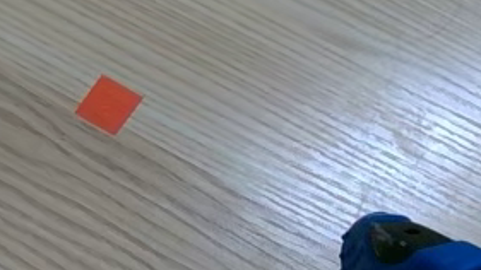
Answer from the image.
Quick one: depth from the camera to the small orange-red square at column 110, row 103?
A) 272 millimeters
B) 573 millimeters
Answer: A
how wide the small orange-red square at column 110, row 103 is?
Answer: 18 millimeters
